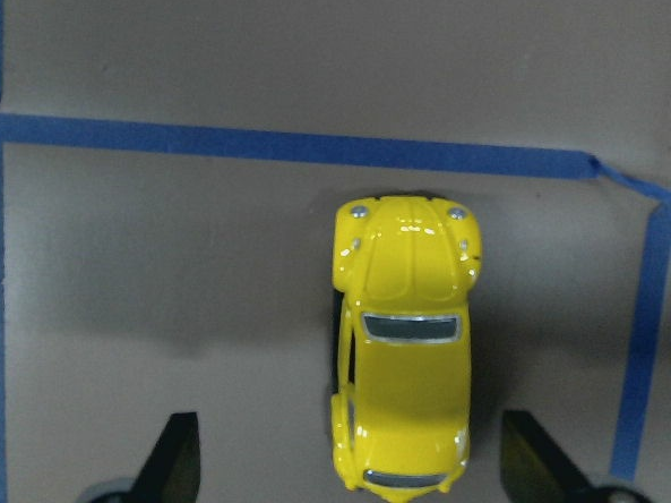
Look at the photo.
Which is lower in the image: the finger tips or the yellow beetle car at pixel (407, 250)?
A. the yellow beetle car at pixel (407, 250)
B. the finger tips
B

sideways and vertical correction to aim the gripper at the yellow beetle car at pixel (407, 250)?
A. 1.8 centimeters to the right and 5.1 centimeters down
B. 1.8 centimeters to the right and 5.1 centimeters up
B

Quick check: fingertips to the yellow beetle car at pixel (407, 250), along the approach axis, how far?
1.0 centimeters.

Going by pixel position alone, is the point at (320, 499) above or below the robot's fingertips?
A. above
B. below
B

